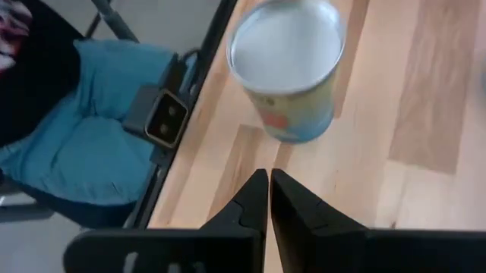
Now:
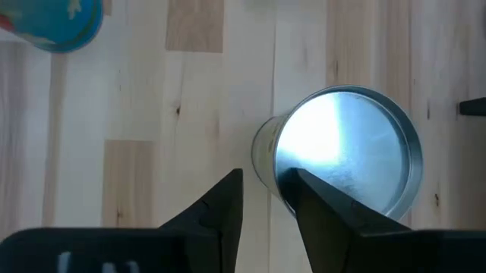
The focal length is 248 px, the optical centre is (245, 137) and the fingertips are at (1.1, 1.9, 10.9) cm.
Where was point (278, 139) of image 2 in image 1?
out of view
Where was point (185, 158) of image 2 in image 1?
out of view
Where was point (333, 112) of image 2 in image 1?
out of view
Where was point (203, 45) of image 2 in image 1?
[430, 159]
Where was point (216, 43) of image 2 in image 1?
[447, 163]
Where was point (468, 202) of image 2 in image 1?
out of view
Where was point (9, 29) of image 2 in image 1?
[273, 124]
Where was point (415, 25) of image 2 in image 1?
out of view
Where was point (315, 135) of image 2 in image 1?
out of view
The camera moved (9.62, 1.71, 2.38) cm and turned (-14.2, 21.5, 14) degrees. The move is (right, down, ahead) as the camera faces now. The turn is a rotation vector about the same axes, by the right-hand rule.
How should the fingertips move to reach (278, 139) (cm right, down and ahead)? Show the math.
In image 1: out of view, so can't triangulate
Estimated depth ~ 10.5 cm
Right of the camera = (x - centre x) * depth / focal length = (278 - 245) * 10.5 / 248 = 1.4 cm
Down from the camera = (y - centre y) * depth / focal length = (139 - 137) * 10.5 / 248 = 0.1 cm
Offset = (right, down, depth) - fingertips = (1.4, 0.1, 10.5) - (1.1, 1.9, 10.9) = (0.3, -1.8, -0.4) cm
Would the fingertips close on that exact spot? maybe
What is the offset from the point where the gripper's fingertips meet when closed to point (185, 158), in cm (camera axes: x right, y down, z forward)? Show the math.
In image 1: out of view, so can't triangulate
Estimated depth ~ 20.0 cm
Right of the camera = (x - centre x) * depth / focal length = (185 - 245) * 20.0 / 248 = -4.8 cm
Down from the camera = (y - centre y) * depth / focal length = (158 - 137) * 20.0 / 248 = 1.7 cm
Offset = (right, down, depth) - fingertips = (-4.8, 1.7, 20.0) - (1.1, 1.9, 10.9) = (-5.9, -0.2, 9.1) cm
Would the fingertips close on that exact spot? no
